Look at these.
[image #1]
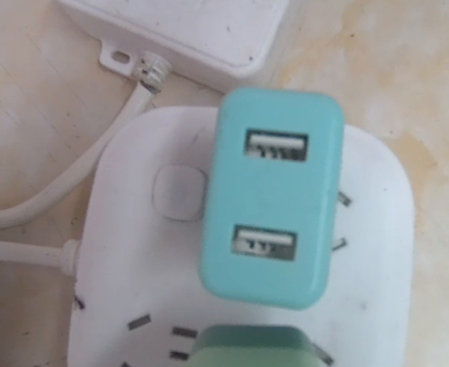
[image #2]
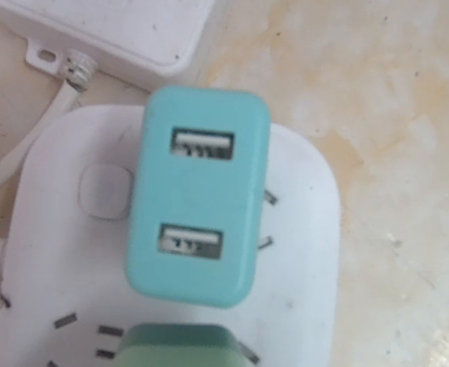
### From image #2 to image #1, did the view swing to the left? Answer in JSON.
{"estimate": "yes"}

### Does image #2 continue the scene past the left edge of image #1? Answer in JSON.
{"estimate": "no"}

